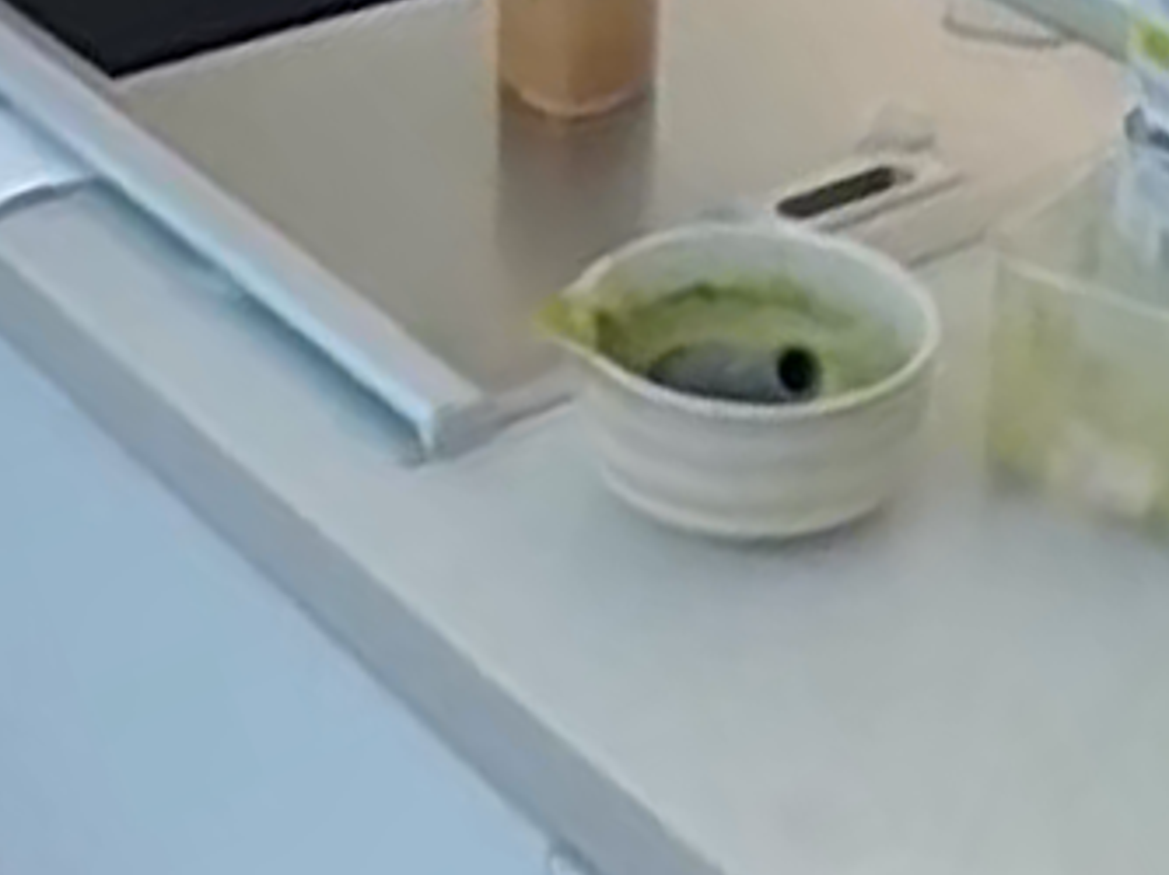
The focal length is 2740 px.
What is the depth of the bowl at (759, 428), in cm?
96.1
